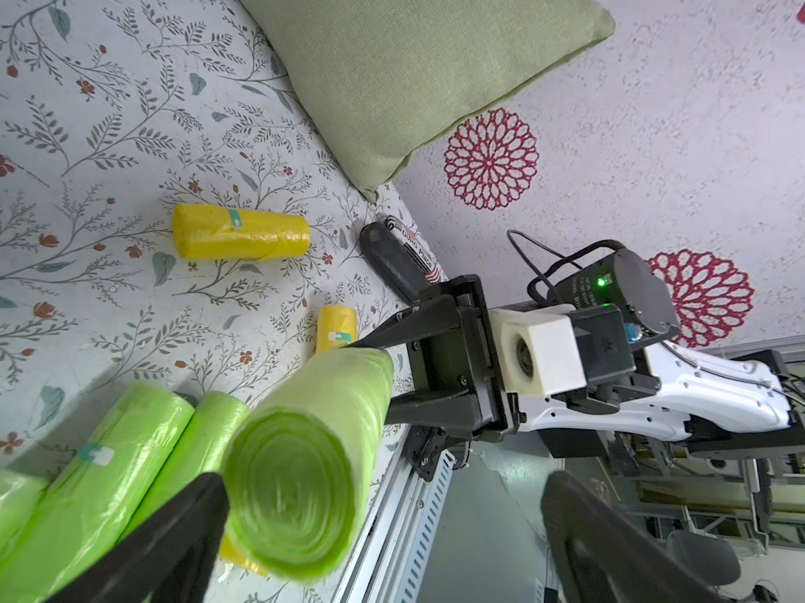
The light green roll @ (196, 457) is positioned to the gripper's left.
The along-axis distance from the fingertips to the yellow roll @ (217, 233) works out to 256 millimeters.
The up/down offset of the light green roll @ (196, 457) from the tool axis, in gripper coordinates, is 130 millimeters down.
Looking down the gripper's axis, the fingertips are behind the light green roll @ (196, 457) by 117 millimeters.
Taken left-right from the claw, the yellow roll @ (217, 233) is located 169 millimeters to the left.
